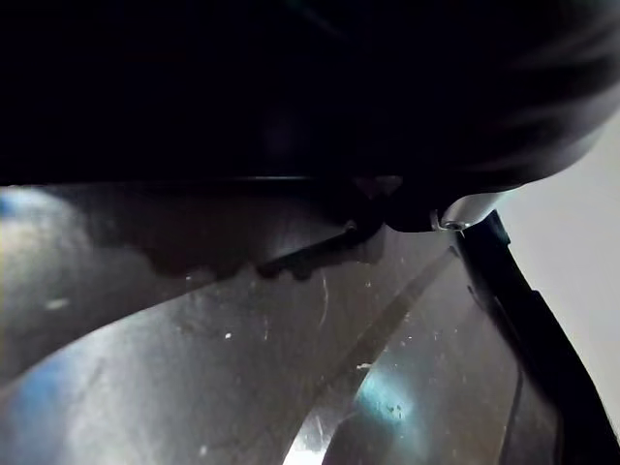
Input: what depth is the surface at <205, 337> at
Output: 6.1 cm
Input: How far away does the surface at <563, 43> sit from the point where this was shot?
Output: 4.3 cm
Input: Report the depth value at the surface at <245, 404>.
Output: 6.1 cm
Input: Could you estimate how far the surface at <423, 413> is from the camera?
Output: 10.4 cm
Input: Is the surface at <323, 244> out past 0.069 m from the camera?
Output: yes
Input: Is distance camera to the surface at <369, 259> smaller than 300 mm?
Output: yes
